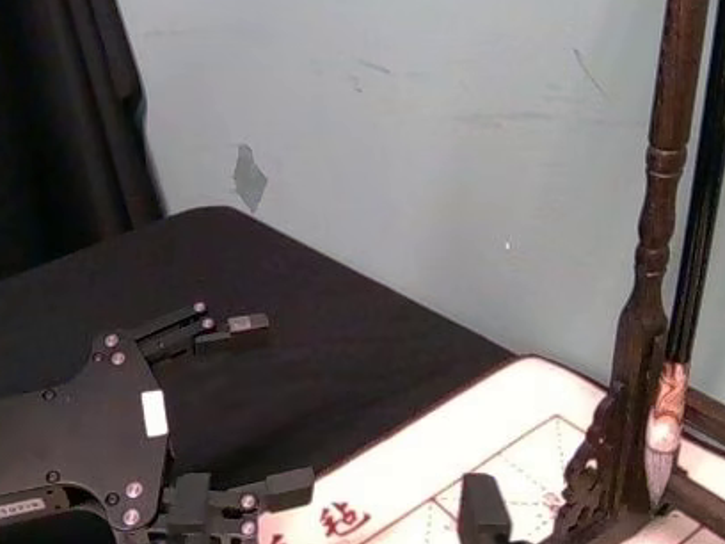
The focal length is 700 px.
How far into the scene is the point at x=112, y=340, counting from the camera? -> 28.7 centimeters
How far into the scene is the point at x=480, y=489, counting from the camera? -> 15.8 centimeters
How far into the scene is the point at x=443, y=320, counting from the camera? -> 54.7 centimeters
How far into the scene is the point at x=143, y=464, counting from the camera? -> 25.7 centimeters
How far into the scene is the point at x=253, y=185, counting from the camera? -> 73.5 centimeters
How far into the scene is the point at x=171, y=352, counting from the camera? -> 30.1 centimeters
